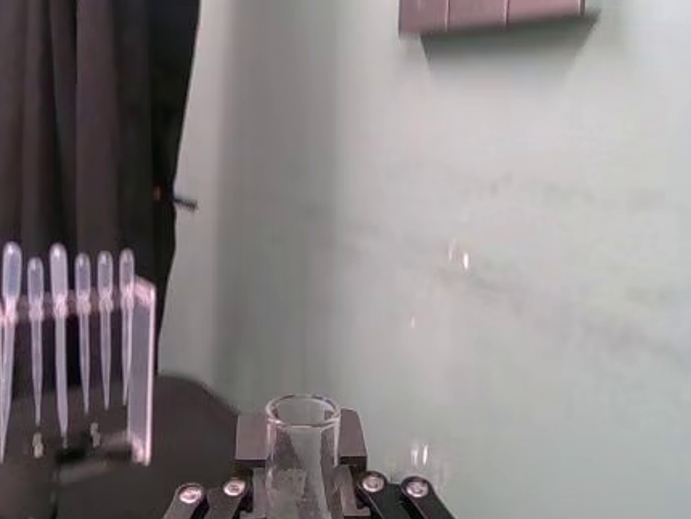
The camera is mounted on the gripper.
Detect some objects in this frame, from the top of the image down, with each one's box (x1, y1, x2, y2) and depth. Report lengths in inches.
- plastic transfer pipette: [96, 251, 114, 410], 24.9 in
- plastic transfer pipette: [74, 254, 92, 415], 24.3 in
- plastic transfer pipette: [27, 257, 43, 427], 23.1 in

